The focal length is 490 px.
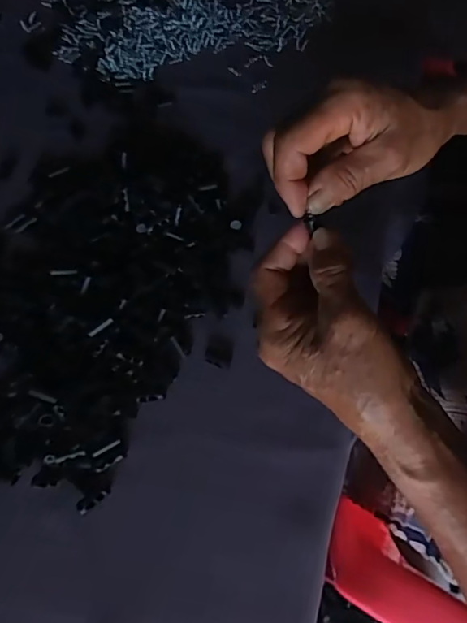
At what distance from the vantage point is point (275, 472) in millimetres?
350

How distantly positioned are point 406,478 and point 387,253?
0.284 m

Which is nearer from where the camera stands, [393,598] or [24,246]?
[393,598]

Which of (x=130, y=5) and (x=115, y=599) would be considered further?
(x=130, y=5)

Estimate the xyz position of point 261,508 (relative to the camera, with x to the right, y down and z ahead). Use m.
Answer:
(0.023, 0.114, 0.348)

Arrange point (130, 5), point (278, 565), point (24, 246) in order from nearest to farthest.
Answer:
point (278, 565) → point (24, 246) → point (130, 5)

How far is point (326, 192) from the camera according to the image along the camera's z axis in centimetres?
25.5

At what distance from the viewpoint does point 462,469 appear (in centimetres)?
25.5

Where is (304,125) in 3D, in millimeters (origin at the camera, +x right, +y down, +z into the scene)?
(37, -98, 236)

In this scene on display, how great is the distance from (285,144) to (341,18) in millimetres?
272

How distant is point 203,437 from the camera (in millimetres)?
363

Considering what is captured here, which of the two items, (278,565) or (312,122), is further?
(278,565)

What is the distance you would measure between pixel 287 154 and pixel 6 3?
410 mm

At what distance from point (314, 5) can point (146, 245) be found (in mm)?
282

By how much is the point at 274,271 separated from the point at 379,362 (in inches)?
2.98

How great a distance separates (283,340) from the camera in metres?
0.258

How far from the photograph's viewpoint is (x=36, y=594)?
14.26 inches

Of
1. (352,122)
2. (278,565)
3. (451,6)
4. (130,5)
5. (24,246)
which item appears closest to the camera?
(352,122)

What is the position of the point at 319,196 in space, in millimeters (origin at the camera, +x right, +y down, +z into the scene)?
(48, -65, 257)

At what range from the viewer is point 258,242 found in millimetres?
375

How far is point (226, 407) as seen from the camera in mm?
363

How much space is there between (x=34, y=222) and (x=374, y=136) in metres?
0.279

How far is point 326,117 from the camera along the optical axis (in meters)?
0.233
